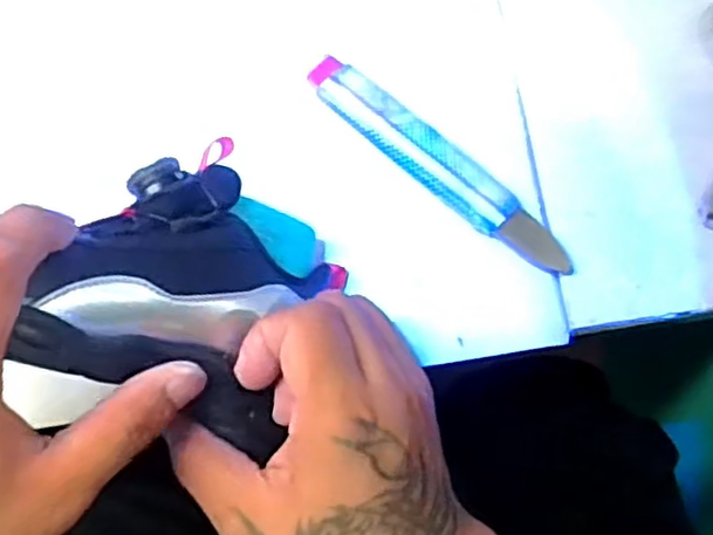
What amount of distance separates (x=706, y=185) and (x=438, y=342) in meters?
0.164

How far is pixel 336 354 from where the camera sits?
0.294 meters

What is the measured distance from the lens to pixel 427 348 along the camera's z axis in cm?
38.5

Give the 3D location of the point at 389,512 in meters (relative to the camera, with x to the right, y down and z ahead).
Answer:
(0.012, 0.091, 0.288)

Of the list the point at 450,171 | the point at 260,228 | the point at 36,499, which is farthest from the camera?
the point at 450,171

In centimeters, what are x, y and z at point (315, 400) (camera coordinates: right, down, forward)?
(-1.5, 4.9, 28.7)

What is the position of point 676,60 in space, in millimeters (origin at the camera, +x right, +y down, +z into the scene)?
(173, -113, 402)

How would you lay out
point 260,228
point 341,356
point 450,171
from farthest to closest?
point 450,171 → point 260,228 → point 341,356

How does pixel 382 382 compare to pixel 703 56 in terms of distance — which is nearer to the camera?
pixel 382 382

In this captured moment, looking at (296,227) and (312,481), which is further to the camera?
(296,227)

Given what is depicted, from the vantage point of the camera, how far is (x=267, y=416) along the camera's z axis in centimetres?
32.2

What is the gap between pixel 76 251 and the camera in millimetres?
289

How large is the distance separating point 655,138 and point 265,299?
22.3 cm

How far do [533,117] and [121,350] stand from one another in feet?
0.793

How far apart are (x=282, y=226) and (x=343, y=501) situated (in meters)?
0.133

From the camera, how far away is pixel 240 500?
30.4 centimetres

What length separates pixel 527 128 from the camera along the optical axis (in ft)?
1.344

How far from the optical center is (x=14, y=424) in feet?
0.895

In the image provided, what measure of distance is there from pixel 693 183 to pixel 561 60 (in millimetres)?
97

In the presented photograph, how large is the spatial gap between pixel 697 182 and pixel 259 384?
25.0cm

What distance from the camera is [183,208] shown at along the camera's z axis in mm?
327

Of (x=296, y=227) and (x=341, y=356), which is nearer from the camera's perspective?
(x=341, y=356)

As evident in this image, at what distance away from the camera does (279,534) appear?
0.966 ft
